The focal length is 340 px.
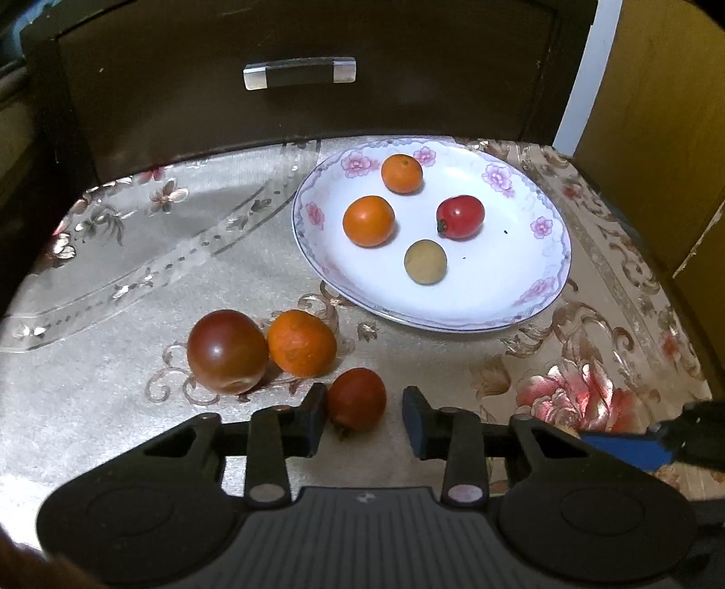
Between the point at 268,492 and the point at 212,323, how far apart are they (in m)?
0.10

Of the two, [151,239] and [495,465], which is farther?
[151,239]

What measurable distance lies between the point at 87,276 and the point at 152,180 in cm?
11.3

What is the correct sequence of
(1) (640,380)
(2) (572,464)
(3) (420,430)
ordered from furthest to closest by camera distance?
1. (1) (640,380)
2. (3) (420,430)
3. (2) (572,464)

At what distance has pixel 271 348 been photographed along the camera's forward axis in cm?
15.7

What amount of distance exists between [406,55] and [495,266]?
0.20m

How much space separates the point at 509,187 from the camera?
0.763 feet

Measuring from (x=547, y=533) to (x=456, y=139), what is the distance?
331 millimetres

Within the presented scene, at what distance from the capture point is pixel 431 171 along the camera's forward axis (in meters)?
0.26

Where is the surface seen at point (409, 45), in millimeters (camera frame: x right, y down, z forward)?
(37, -224, 214)

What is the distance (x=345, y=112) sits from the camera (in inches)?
10.30

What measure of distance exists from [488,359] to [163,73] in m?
0.33

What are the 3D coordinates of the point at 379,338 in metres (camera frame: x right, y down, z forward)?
(0.008, 0.014, 0.188)

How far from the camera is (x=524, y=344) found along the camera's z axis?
0.610 ft

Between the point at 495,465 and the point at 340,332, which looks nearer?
the point at 495,465

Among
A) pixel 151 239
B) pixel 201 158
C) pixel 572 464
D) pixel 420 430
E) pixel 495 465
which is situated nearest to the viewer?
pixel 572 464

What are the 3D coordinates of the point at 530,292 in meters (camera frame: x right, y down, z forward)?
(0.097, -0.012, 0.180)

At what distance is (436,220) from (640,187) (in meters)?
0.68

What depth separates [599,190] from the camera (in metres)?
0.67

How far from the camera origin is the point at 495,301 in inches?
7.51

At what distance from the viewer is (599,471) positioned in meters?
0.06

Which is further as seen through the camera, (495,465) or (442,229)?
(442,229)

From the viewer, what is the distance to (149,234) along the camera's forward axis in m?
0.22
